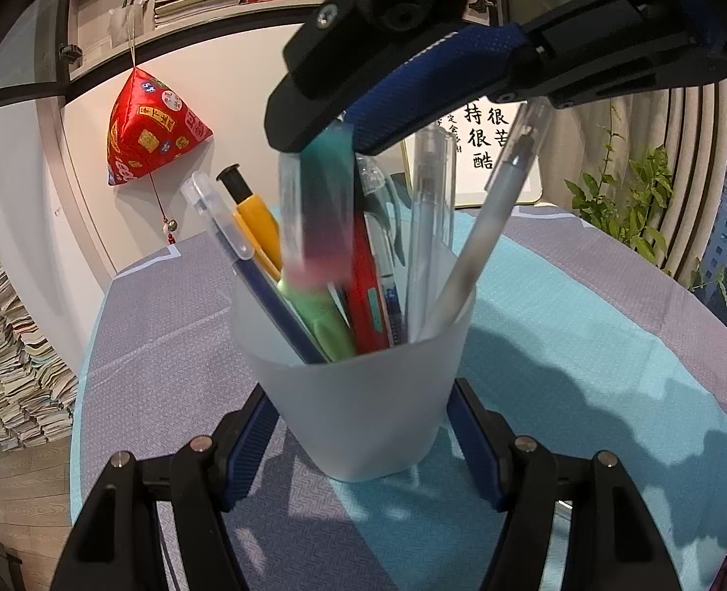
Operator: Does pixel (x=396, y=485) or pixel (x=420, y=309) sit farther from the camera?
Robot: pixel (x=396, y=485)
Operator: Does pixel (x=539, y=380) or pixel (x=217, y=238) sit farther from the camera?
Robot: pixel (x=539, y=380)
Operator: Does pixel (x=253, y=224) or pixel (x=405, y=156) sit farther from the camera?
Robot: pixel (x=405, y=156)
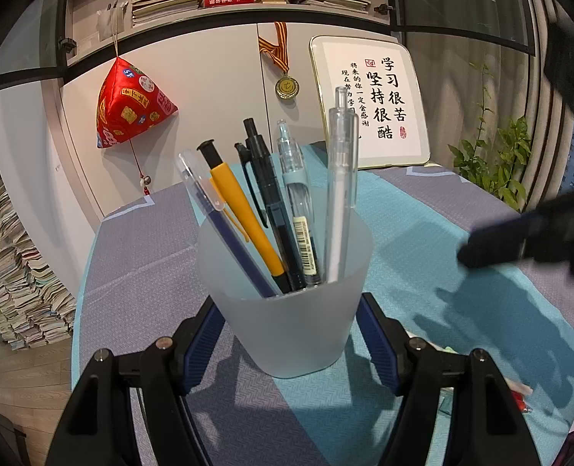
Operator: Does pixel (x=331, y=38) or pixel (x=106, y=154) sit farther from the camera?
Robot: pixel (x=106, y=154)
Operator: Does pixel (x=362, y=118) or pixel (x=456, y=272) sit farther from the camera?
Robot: pixel (x=362, y=118)
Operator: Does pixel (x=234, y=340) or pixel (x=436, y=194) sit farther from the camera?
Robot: pixel (x=436, y=194)
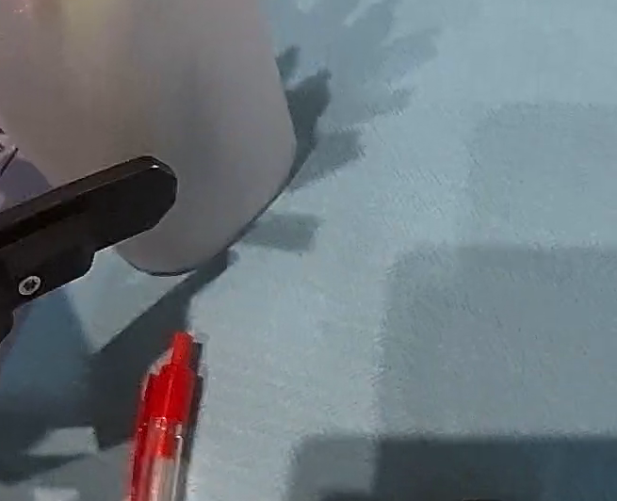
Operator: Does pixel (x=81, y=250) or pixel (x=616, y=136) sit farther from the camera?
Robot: pixel (x=616, y=136)
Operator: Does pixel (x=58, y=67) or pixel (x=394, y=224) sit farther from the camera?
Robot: pixel (x=394, y=224)
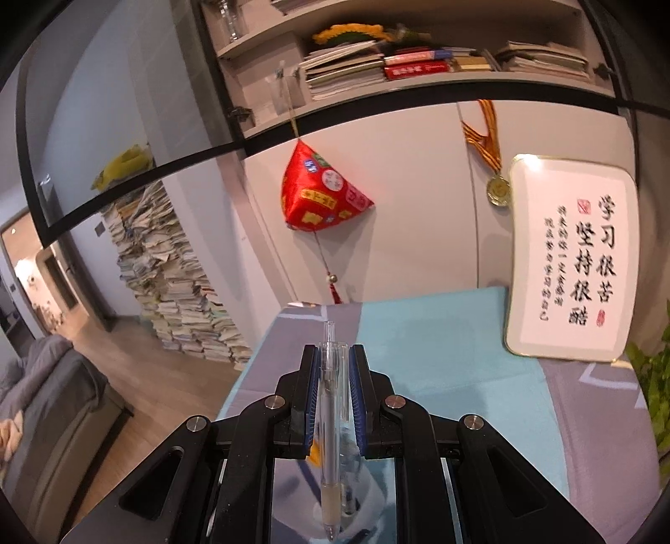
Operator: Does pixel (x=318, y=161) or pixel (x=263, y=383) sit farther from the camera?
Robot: pixel (x=318, y=161)
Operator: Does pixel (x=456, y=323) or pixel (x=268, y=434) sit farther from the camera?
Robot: pixel (x=456, y=323)
